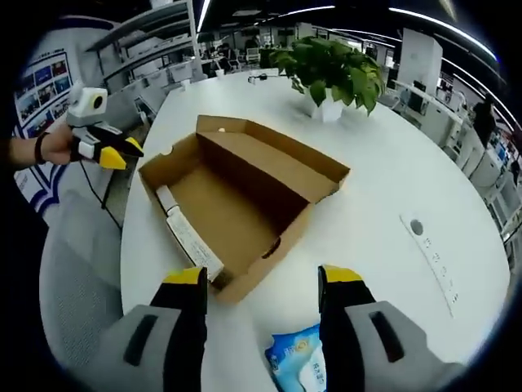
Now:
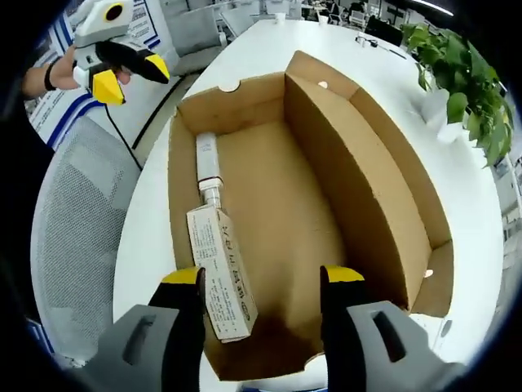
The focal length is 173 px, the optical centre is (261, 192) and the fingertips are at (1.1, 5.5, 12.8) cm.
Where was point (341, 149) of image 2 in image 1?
[248, 166]
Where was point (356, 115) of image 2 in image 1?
[251, 140]
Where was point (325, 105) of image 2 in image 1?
[228, 143]
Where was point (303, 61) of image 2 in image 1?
[204, 121]
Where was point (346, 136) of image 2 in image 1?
[247, 157]
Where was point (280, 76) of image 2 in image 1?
[194, 135]
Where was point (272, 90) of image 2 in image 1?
[192, 146]
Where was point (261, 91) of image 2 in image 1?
[186, 148]
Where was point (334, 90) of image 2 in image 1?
[231, 130]
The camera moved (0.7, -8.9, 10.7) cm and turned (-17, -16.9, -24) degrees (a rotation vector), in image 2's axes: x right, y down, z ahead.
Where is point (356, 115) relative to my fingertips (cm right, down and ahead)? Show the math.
Match in image 1: (251, 140)
Lens distortion: too large to triangulate
Estimated depth ≈ 21.4 cm
Right of the camera ≈ 14.3 cm
Down from the camera ≈ -11.7 cm
From the fingertips = (right, down, depth) - fingertips = (14.3, -11.7, 21.4) - (1.1, 5.5, 12.8) = (13.2, -17.2, 8.6) cm
If I closed now, would that point be between the fingertips? no
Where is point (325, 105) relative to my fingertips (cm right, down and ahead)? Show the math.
Match in image 1: (228, 143)
Lens distortion: too large to triangulate
Estimated depth ≈ 16.6 cm
Right of the camera ≈ 7.2 cm
Down from the camera ≈ -9.7 cm
From the fingertips = (right, down, depth) - fingertips = (7.2, -9.7, 16.6) - (1.1, 5.5, 12.8) = (6.1, -15.2, 3.8) cm
If I closed now, would that point be between the fingertips? no
